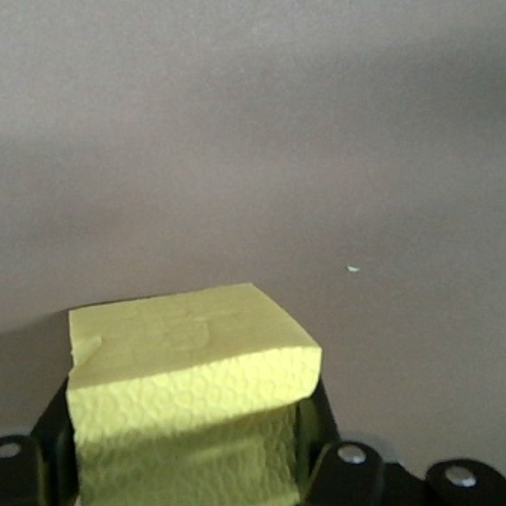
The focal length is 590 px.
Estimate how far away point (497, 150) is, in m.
0.20
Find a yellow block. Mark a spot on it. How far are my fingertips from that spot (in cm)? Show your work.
Where the fingertips would meet: at (195, 418), depth: about 16.4 cm
Yellow block: at (188, 382), depth: about 12.9 cm
Forward = object depth - fingertip depth = 12.9 - 16.4 = -3.5 cm
Right of the fingertips: about 0.1 cm
Down from the fingertips: about -2.1 cm
Distance = sqrt(forward^2 + right^2 + down^2) = sqrt((-3.5)^2 + 0.1^2 + (-2.1)^2) = 4.1 cm
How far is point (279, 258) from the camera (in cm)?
19.5
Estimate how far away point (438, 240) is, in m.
0.20
